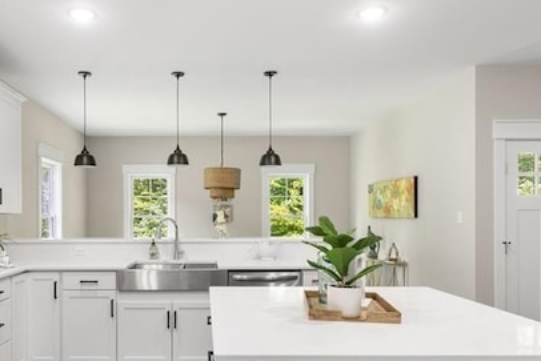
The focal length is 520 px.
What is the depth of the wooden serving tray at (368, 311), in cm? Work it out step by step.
Edge pixels: (307, 308), (400, 312)
True span ≈ 35.3 cm
Span in the image = √((400 − 307)² + (312 − 308)²) = 93 px
Depth = focal length × true span / span in the image = 520 × 35.3 / 93 = 197.4 cm
